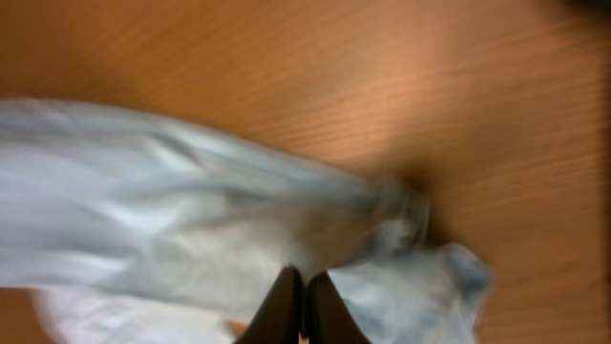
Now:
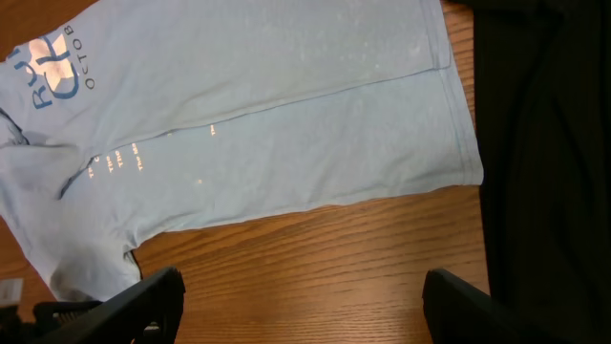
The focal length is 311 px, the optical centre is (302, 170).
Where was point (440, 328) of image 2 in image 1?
on the gripper
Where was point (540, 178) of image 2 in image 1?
out of view
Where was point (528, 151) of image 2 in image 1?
out of view
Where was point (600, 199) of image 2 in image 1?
out of view
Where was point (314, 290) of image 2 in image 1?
out of view
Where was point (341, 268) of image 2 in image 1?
out of view
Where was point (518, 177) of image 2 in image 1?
out of view
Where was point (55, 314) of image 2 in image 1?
out of view
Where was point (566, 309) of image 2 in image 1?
out of view
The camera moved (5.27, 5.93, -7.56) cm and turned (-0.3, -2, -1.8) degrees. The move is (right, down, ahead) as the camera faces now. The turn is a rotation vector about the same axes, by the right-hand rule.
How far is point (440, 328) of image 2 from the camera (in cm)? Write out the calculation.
In image 1: it moves with the camera, so can't triangulate
Estimated depth ≈ 8.5 cm
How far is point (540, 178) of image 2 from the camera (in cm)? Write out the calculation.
In image 1: out of view, so can't triangulate
Estimated depth ≈ 25.5 cm
